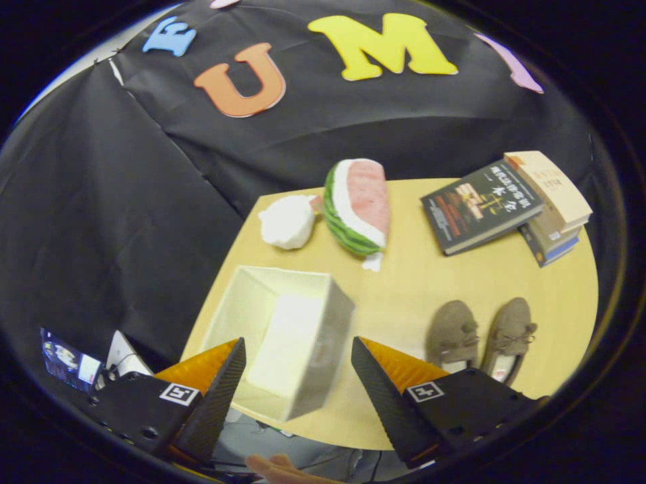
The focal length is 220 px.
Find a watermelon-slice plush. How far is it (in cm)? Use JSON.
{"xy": [356, 209], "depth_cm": 42.6}
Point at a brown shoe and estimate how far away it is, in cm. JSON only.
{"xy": [451, 337], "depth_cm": 24.8}
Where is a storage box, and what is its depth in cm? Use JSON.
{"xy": [284, 308], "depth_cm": 45.6}
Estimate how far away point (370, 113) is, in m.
0.516
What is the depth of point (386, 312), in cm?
37.3
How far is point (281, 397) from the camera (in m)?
0.316
